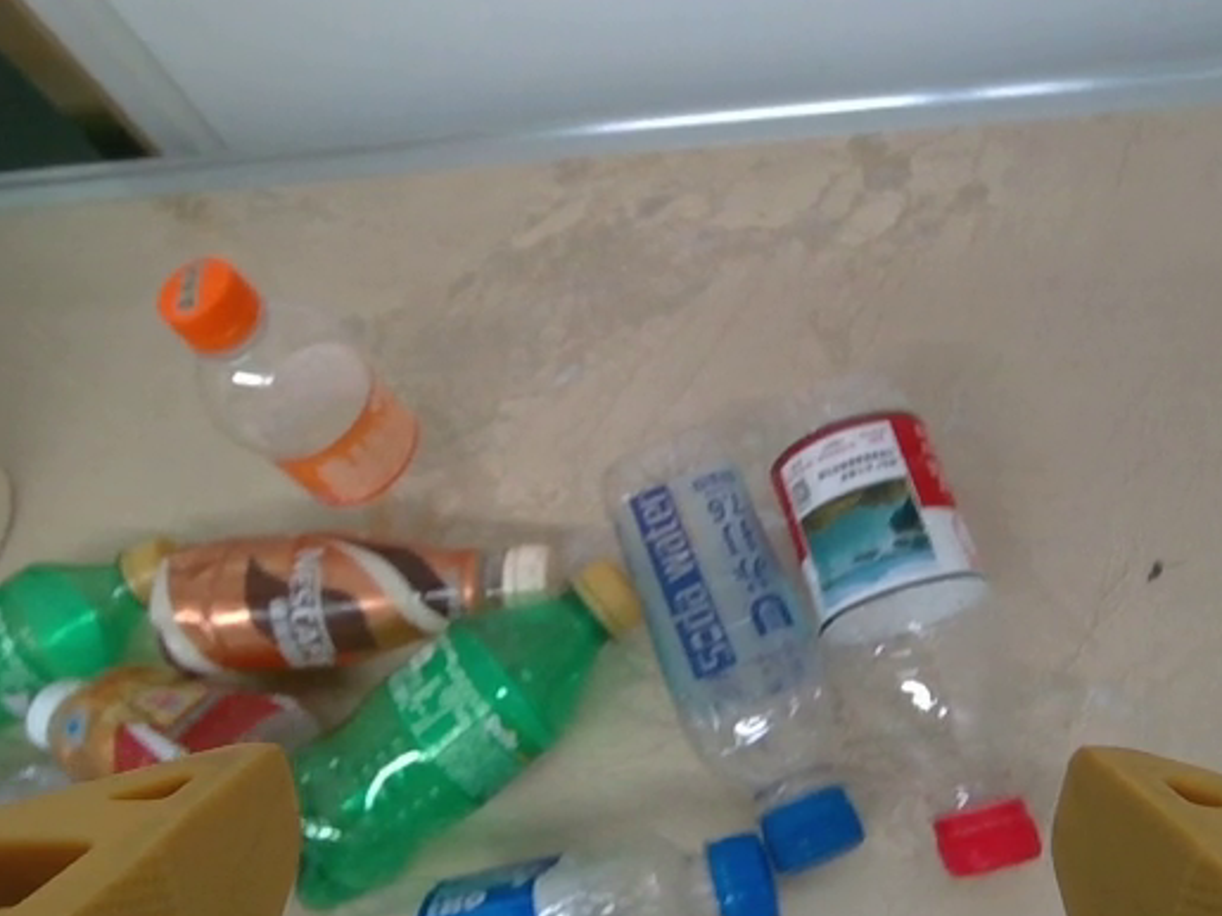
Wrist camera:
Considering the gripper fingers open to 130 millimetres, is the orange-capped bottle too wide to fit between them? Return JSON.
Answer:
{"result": false}
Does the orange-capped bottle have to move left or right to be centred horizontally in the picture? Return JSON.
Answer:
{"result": "right"}
